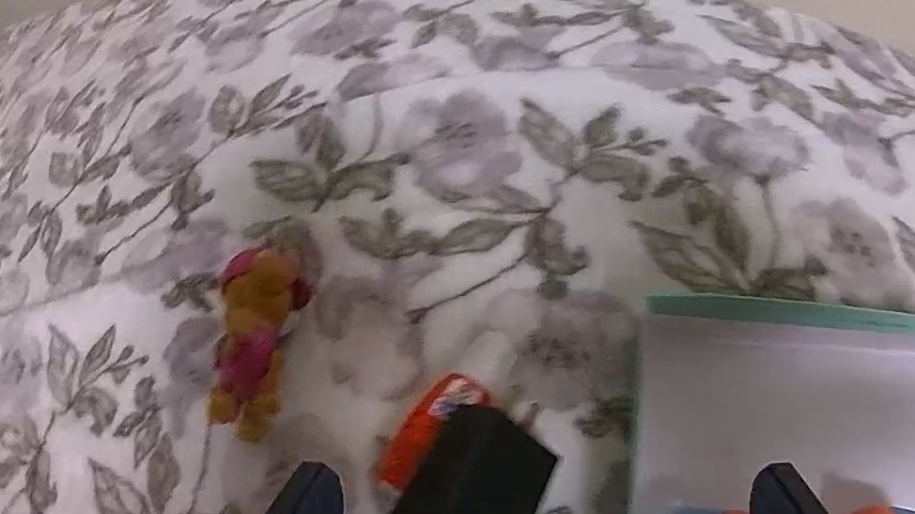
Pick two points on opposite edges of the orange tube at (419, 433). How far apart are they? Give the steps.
Real span ≈ 5.3 cm
Edge pixels: (374, 476), (477, 381)
Apparent span = sqrt((477 - 374)^2 + (476 - 381)^2) = 140 px
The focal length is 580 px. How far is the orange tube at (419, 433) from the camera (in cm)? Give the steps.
Depth = focal length * real span / apparent span = 580 * 5.3 / 140 = 22.0 cm
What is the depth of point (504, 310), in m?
0.25
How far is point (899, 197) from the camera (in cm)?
28.2
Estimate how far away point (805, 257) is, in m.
0.26
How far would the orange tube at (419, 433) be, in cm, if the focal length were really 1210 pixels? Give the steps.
Depth = focal length * real span / apparent span = 1210 * 5.3 / 140 = 45.8 cm
